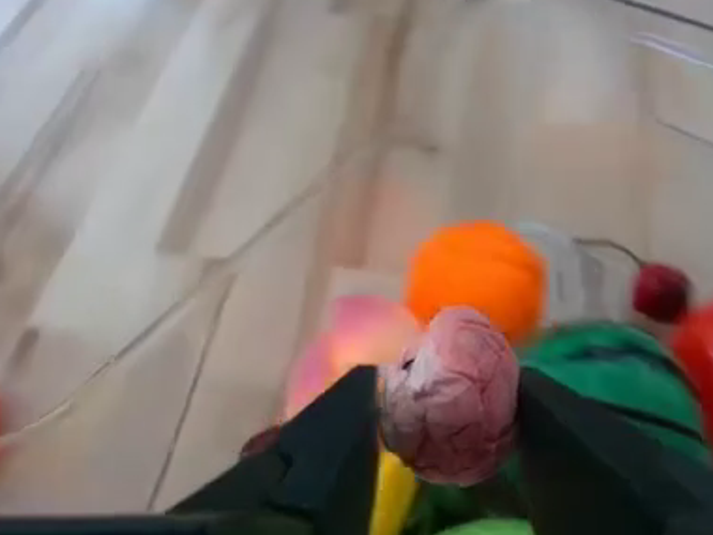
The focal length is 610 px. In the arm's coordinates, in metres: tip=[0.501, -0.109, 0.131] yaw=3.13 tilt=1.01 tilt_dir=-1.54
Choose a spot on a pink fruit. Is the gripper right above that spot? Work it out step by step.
Pink fruit: at (449, 391)
Going straight down, the gripper lands at: (445, 392)
Gap right in the picture ≈ -0.001 m
Gap up in the picture ≈ -0.008 m
Picture right, in the arm's axes = (cos(yaw), sin(yaw)) = (cos(3.13), sin(3.13)) = (-1.000, 0.012)
Picture up, in the arm's axes = (-sin(yaw), cos(yaw)) = (-0.012, -1.000)
Move = gap right × picture right + gap up × picture up = -0.001 × (-1.000, 0.012) + (-0.008) × (-0.012, -1.000) = (0.001, 0.008) m
New position = tip + move = (0.501, -0.109) + (0.001, 0.008) = (0.502, -0.101) m
Length of the move = √(0.001² + 0.008²) = 0.008 m
Lined up (within 0.02 m)? 0.008 < 0.02, so yes
